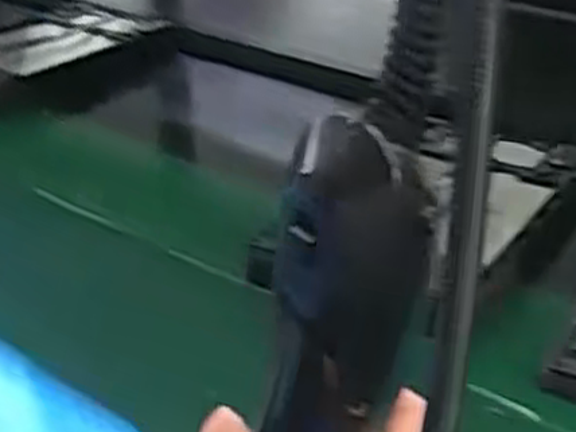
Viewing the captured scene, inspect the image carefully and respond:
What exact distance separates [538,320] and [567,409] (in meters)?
0.061

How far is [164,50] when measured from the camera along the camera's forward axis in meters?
1.059

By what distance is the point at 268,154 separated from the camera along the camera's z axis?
2.636ft

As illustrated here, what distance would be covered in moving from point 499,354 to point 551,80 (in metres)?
0.751

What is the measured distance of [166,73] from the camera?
1055mm

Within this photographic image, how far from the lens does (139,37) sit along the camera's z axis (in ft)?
3.455

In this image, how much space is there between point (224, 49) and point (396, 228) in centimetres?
84.4

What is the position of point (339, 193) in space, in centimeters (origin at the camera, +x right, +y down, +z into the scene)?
(1.1, -0.5, 21.5)

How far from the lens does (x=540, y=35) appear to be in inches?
44.20

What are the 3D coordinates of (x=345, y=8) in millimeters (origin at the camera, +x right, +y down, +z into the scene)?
(76, -275, 1316)

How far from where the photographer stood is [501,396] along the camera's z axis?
1.636 ft

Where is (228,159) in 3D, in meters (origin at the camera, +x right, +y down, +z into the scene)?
(-0.048, -0.046, 0.810)

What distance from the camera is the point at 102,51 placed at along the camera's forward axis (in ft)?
3.570

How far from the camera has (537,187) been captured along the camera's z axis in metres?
0.679

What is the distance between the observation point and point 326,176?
0.705 ft
